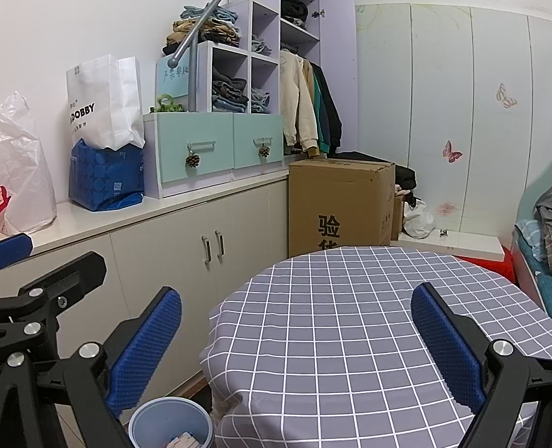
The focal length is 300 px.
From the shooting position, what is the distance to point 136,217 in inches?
31.09

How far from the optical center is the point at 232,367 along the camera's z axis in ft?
1.150

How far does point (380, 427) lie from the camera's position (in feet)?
0.800

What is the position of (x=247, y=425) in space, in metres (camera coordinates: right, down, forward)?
(-0.036, 0.233, 0.286)

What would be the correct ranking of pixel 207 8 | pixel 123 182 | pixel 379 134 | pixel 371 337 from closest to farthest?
pixel 371 337 → pixel 123 182 → pixel 207 8 → pixel 379 134

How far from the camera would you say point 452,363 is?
7.3 centimetres

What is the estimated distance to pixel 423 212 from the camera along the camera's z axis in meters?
1.583

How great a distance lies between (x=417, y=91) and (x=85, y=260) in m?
1.898

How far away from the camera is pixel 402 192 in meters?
1.547

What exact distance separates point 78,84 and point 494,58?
2066 millimetres

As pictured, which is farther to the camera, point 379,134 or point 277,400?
point 379,134

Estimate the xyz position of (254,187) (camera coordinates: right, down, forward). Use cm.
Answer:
(-8.8, -15.0, 122.4)

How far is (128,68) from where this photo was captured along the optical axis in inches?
31.90

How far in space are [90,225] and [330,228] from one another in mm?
987

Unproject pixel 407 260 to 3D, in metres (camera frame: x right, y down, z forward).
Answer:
(0.297, 0.087, 0.630)

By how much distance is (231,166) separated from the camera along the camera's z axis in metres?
1.222

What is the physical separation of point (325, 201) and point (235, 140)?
18.68 inches

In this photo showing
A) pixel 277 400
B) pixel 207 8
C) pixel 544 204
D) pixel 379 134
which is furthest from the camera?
pixel 379 134

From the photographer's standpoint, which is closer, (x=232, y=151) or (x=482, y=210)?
(x=232, y=151)

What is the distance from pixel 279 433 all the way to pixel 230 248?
36.48 inches

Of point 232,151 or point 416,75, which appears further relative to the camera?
point 416,75

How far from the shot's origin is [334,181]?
4.157 feet

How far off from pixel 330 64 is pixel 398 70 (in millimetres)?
447
